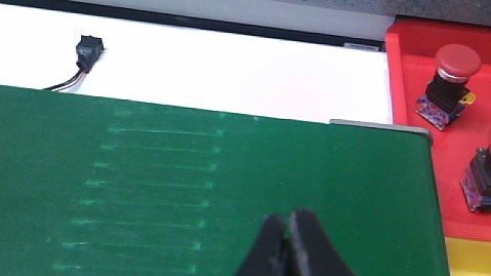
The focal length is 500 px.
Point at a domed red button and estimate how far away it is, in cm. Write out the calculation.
Location: (458, 60)
Edges: (437, 50), (478, 70)
Span in the image = √((478 − 437)² + (70 − 50)²) = 46 px
True span ≈ 3.7 cm
Depth = focal length × true span ÷ span in the image = 500 × 3.7 ÷ 46 = 40.2 cm
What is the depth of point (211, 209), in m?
0.32
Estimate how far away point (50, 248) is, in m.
0.30
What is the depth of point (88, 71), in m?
0.49
